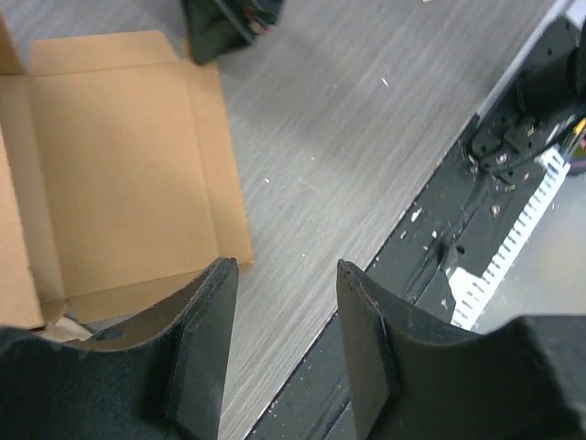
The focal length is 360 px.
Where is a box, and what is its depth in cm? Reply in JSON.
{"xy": [119, 165], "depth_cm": 31.3}
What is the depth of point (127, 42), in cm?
31.8
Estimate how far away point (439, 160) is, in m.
0.372
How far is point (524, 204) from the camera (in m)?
0.386
